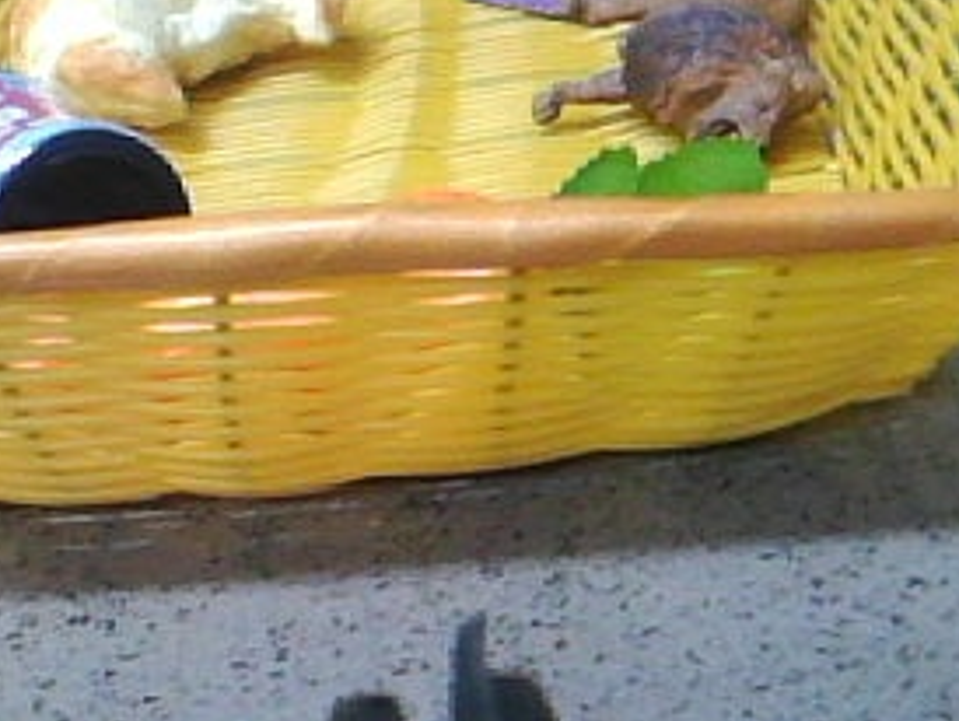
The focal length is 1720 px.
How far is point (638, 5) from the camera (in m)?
0.449
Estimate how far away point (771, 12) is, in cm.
45.3
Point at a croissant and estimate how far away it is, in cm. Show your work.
Location: (145, 1)
Opposite edges: (15, 10), (341, 19)
Apparent size = sqrt((341 - 15)**2 + (19 - 10)**2) = 326 px
Real size ~ 9.2 cm
Distance from the camera = focal length * real size / apparent size = 1720 * 9.2 / 326 = 48.5 cm
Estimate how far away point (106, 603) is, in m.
0.291
